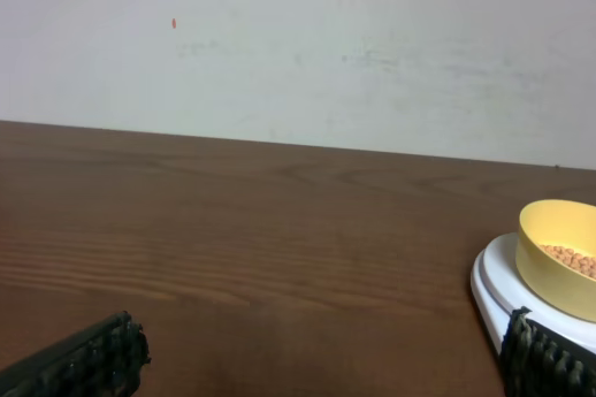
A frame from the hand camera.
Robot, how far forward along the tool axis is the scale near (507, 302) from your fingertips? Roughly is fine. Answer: 16 cm
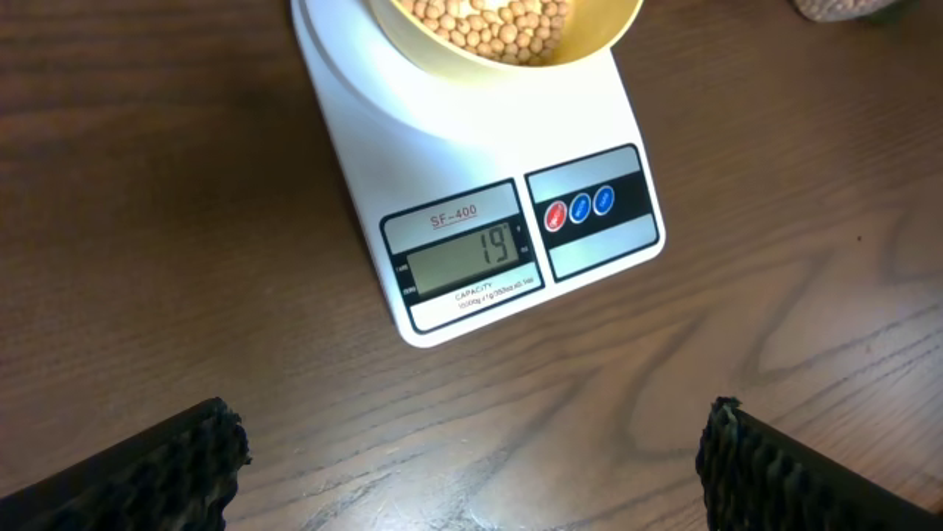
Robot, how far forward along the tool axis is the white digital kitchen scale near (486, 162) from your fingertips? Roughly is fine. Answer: 15 cm
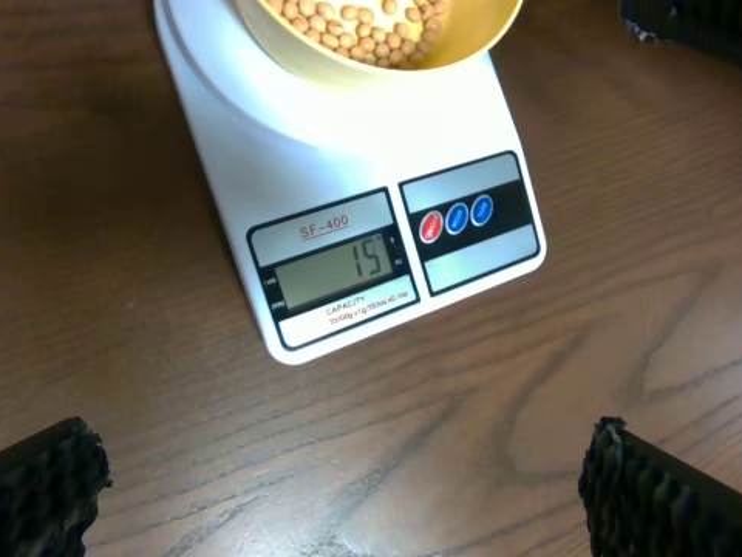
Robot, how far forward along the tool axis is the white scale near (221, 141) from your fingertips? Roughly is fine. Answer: 14 cm
